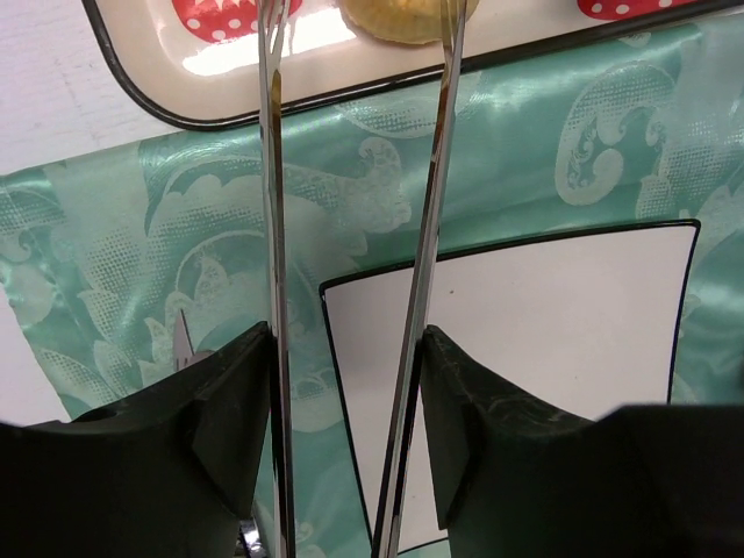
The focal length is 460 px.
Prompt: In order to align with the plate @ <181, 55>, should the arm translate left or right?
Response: left

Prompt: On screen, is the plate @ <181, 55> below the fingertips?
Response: no

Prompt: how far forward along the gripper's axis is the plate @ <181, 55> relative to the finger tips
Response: 14.0 centimeters

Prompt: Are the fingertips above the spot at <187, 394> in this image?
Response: yes

